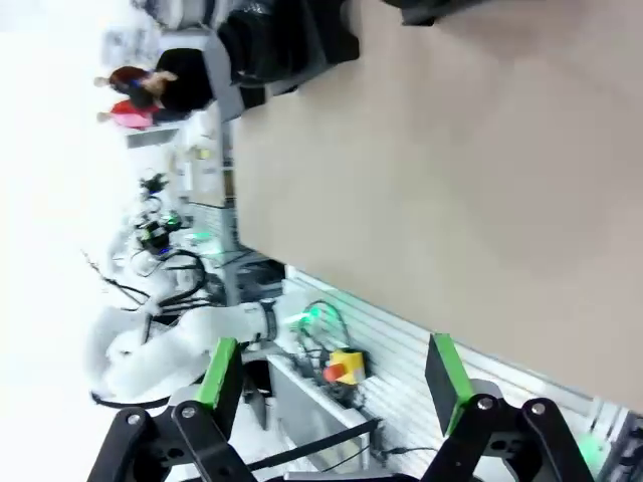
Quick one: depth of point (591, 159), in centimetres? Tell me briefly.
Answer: Point (591, 159) appears at a camera distance of 25.5 centimetres.
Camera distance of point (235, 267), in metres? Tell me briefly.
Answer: The z-distance from the camera to point (235, 267) is 2.086 metres.
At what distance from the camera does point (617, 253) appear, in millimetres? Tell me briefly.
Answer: Point (617, 253) appears at a camera distance of 243 millimetres.
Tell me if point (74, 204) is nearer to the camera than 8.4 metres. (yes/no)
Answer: Yes
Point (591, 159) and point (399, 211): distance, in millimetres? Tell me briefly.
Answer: The straight-line distance between point (591, 159) and point (399, 211) is 278 millimetres.
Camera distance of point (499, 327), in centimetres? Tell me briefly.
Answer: Point (499, 327) has a depth from the camera of 37.0 centimetres.
